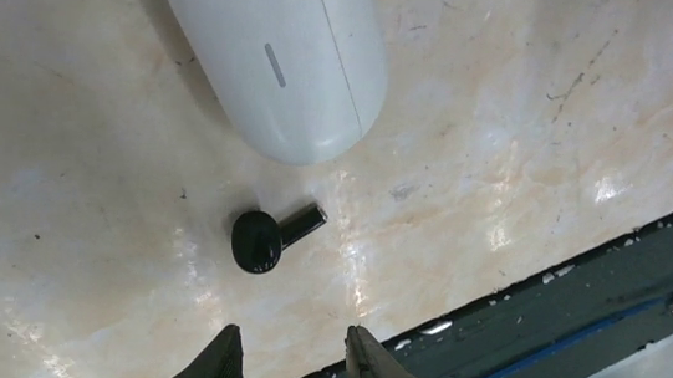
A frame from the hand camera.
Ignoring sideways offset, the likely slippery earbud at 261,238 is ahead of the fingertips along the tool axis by 28 mm.
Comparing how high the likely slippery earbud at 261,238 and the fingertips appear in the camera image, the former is higher.
